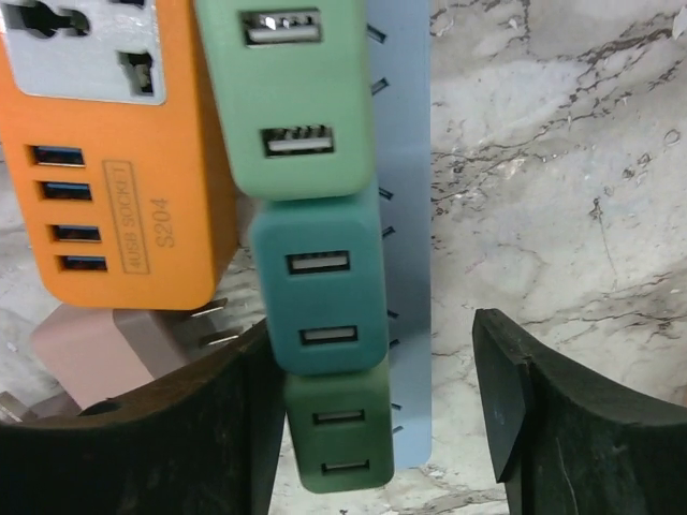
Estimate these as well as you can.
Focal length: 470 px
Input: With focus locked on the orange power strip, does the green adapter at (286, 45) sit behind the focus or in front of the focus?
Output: In front of the focus.
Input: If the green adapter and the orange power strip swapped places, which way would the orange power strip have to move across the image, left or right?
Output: Right.
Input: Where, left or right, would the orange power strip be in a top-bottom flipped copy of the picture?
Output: Left.
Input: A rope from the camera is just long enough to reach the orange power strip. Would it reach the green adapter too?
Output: Yes.
